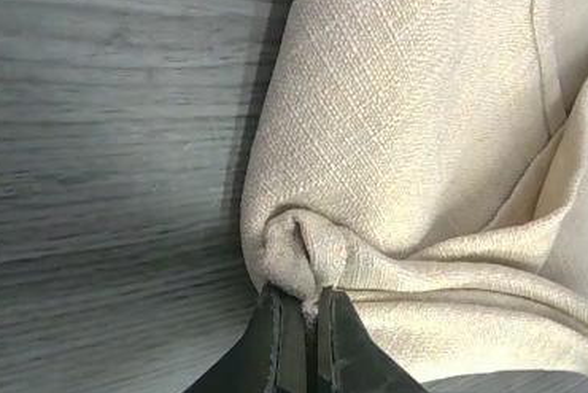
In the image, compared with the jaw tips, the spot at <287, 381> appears lower.
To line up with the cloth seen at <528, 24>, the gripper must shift right.
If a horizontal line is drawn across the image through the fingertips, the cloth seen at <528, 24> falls above it.
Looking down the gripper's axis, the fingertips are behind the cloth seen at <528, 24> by 8 cm.
